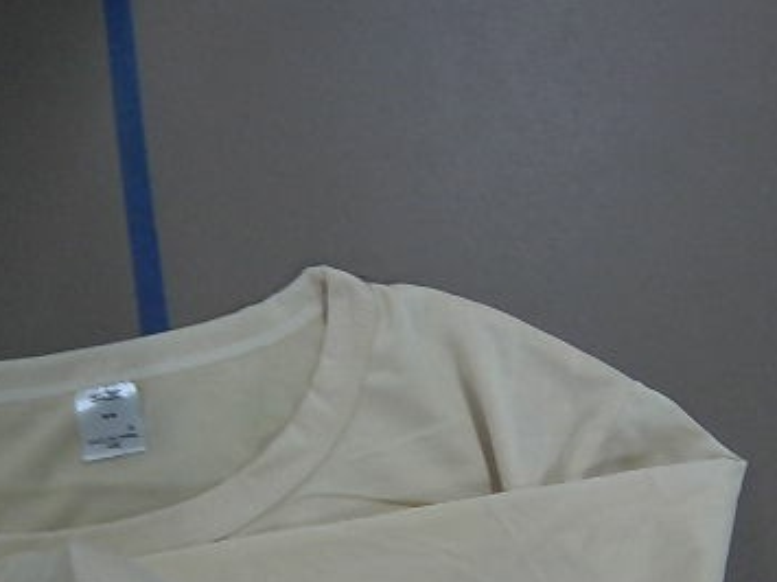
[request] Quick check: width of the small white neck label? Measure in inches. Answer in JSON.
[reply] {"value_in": 0.8}
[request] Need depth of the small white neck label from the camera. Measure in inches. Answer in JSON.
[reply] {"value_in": 14.3}
